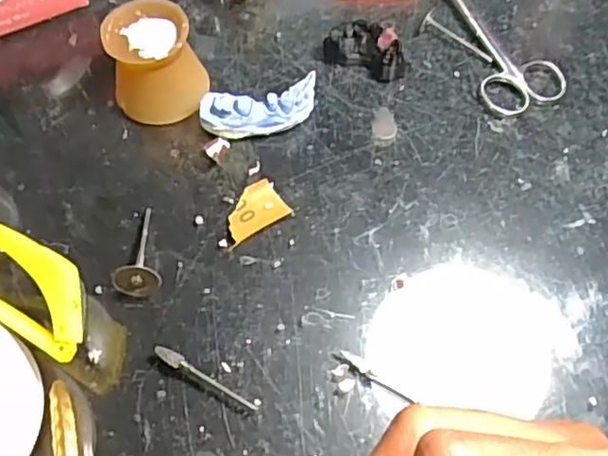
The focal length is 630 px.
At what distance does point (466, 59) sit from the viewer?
0.368 m

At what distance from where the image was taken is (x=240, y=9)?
1.285ft

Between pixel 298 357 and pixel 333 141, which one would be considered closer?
pixel 298 357

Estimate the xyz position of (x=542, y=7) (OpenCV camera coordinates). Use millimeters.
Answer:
(146, -136, 387)

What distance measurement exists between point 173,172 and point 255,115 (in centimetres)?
5.3

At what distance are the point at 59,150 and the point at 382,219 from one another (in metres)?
0.177

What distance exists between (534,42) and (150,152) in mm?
233

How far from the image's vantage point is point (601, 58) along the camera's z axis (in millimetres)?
368

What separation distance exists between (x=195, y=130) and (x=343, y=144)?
0.081 m

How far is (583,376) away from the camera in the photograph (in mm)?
281

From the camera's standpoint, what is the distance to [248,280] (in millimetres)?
304

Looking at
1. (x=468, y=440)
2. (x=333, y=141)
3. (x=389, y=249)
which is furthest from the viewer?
(x=333, y=141)

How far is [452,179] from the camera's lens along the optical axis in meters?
0.329

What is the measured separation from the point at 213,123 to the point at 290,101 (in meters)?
0.042

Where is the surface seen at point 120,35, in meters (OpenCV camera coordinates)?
(-0.096, -0.101, 0.331)

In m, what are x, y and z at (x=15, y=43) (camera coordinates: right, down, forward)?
(-0.174, -0.111, 0.381)

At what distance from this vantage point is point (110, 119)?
0.351 meters

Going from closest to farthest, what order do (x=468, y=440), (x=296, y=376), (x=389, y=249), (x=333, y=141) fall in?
(x=468, y=440)
(x=296, y=376)
(x=389, y=249)
(x=333, y=141)

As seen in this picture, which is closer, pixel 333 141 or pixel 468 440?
pixel 468 440

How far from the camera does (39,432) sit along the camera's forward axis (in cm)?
26.6

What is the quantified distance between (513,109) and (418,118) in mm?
52

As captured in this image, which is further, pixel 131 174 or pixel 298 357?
pixel 131 174

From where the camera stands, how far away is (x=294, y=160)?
0.337 meters
